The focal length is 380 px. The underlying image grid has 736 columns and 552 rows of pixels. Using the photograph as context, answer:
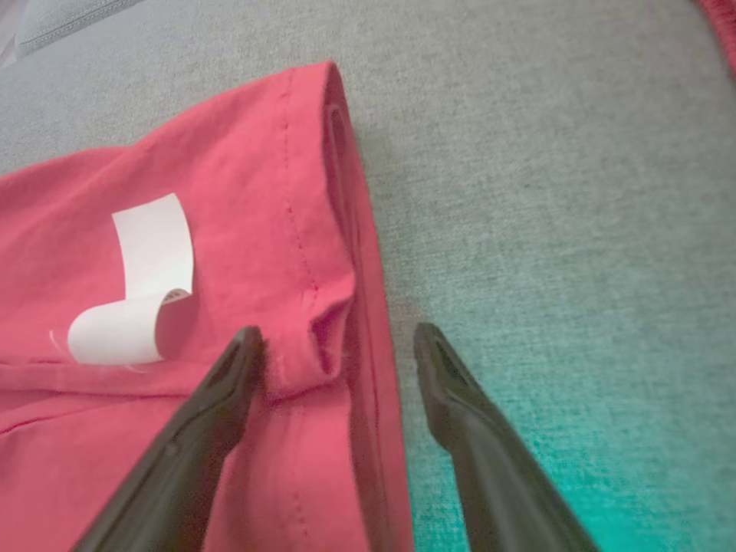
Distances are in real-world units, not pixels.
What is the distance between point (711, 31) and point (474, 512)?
16.6 cm

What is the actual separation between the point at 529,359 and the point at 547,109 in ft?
0.26

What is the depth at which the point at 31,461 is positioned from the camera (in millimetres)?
94

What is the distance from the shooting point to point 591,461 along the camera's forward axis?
0.08m

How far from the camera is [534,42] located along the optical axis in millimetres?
141

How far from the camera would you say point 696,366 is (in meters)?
0.09

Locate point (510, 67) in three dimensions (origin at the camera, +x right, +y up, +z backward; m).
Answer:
(0.048, 0.071, -0.137)

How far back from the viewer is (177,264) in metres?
0.12

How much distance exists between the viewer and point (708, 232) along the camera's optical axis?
0.10 metres

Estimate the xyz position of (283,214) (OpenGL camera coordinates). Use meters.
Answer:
(-0.024, 0.017, -0.106)

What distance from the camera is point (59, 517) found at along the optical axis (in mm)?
88

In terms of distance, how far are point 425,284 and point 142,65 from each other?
0.20 m

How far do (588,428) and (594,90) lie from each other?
0.10 metres

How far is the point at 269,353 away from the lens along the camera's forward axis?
3.77 inches

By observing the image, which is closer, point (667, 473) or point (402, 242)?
point (667, 473)

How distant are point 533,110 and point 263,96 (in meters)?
0.09

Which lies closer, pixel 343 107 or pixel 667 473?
pixel 667 473

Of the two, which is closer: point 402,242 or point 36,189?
point 402,242

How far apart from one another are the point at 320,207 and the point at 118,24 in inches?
10.46

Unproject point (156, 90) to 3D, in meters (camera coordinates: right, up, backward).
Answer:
(-0.101, 0.089, -0.177)

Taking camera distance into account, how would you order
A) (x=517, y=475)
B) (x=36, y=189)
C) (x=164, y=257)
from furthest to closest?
(x=36, y=189) > (x=164, y=257) > (x=517, y=475)

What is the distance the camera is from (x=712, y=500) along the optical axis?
78mm

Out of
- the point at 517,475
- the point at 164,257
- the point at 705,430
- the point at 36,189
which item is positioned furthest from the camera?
the point at 36,189
